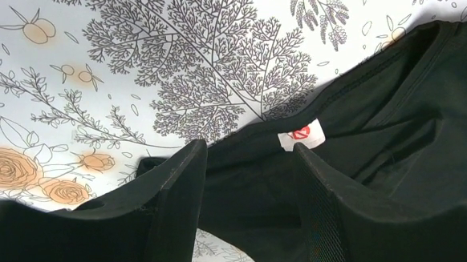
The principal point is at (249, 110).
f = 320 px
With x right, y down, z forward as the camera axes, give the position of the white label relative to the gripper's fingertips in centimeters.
4.3, 0.0, 7.0

